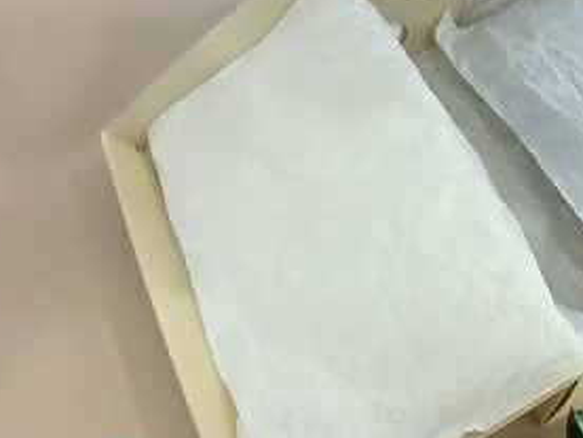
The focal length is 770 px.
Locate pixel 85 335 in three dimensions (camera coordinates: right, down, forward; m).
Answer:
(-0.149, 0.082, 0.535)

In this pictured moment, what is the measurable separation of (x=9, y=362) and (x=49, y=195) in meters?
0.142

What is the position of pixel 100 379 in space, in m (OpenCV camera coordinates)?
(-0.135, 0.111, 0.516)

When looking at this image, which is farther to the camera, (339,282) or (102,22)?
(102,22)

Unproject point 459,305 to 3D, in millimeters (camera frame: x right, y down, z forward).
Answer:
(91, 47, 410)

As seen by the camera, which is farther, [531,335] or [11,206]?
[11,206]

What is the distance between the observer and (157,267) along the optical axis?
51.8cm

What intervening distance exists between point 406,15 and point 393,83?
132mm

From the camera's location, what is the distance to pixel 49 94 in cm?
66.0

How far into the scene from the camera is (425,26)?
605mm

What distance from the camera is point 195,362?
484 mm

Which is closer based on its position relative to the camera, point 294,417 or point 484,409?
point 484,409

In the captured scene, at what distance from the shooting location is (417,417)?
1.343 feet

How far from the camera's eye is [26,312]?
54.9 centimetres

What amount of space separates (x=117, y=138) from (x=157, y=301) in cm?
15.3

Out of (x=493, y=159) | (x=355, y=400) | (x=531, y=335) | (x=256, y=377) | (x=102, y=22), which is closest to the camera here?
(x=531, y=335)

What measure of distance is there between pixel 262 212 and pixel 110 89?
222mm

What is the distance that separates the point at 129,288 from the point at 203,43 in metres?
0.187

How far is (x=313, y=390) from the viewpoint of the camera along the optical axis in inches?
18.07

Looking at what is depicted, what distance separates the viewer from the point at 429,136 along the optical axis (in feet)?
1.476

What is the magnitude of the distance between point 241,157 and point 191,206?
0.056m

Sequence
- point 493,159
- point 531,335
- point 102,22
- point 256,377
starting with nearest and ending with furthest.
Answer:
point 531,335, point 256,377, point 493,159, point 102,22

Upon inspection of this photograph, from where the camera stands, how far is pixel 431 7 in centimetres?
58.5
